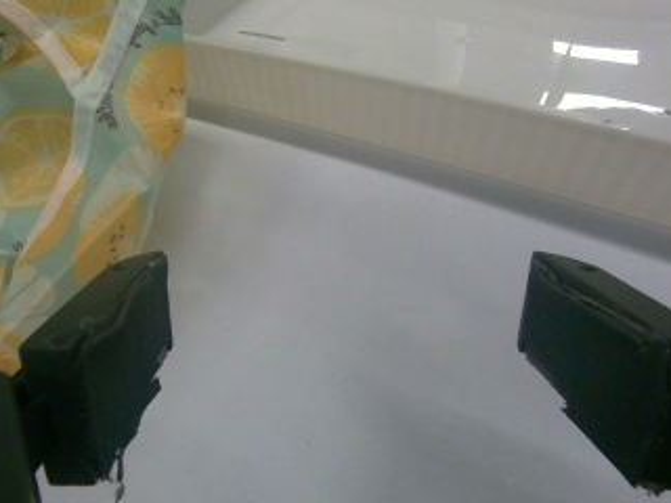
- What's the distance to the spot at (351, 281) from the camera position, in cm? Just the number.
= 16.9
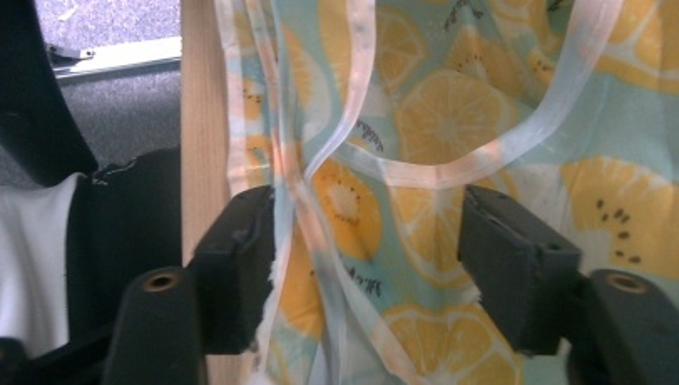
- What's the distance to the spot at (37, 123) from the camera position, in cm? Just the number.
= 30.9
